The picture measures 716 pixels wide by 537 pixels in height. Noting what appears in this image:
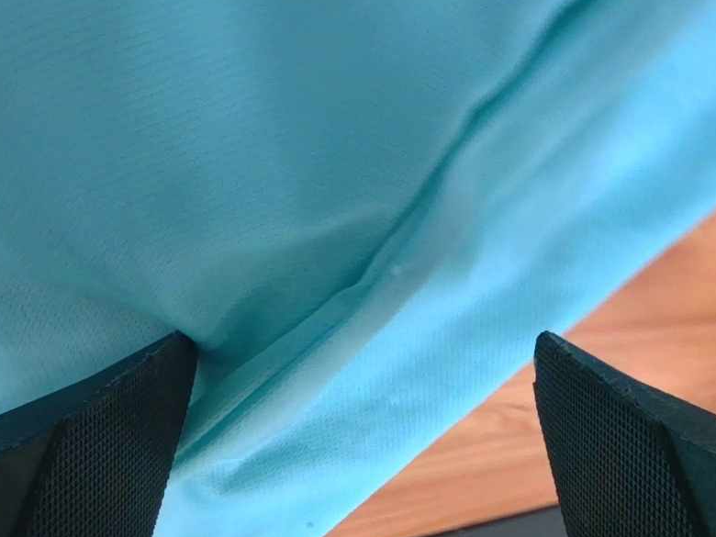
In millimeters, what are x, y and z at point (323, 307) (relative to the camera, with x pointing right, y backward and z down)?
(-9, -155, 10)

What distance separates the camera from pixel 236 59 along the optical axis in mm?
112

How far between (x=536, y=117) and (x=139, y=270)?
9.6cm

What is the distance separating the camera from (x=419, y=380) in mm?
183

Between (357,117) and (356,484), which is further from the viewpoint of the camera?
(356,484)

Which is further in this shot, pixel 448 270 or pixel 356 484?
pixel 356 484

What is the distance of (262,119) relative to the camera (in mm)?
121

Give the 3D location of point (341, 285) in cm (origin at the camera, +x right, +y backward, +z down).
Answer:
(-0.4, -15.4, 0.4)

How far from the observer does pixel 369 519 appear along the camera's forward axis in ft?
0.81

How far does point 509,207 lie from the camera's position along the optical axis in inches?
5.94

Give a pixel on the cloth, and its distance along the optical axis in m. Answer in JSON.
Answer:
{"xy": [183, 137], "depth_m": 0.118}

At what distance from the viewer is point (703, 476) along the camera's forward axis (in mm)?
73

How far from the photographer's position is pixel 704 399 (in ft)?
0.93

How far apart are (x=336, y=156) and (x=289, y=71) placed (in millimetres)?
21

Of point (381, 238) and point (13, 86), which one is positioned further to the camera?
point (381, 238)

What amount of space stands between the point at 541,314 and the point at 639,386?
0.07 m

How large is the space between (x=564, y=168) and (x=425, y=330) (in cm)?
5.8

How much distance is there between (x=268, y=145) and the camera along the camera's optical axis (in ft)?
0.41
